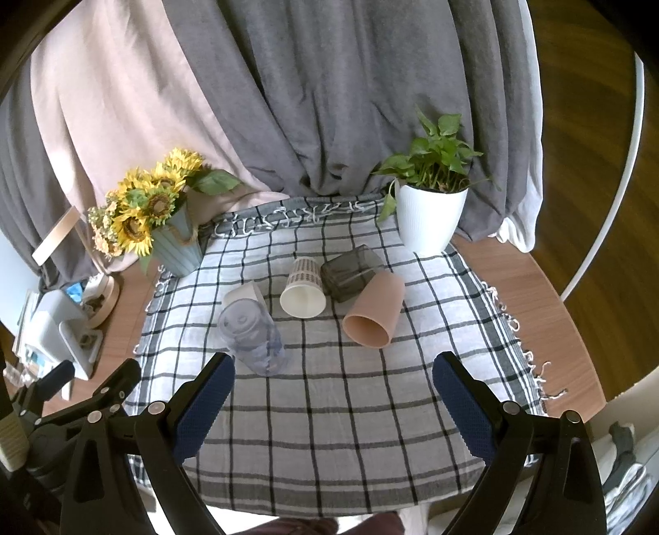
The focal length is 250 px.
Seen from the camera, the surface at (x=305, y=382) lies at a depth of 0.351 metres.
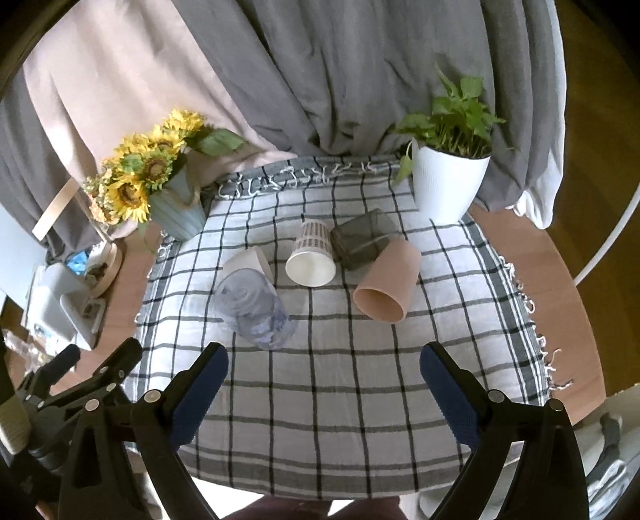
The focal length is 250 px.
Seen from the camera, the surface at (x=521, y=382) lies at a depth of 0.243 metres.
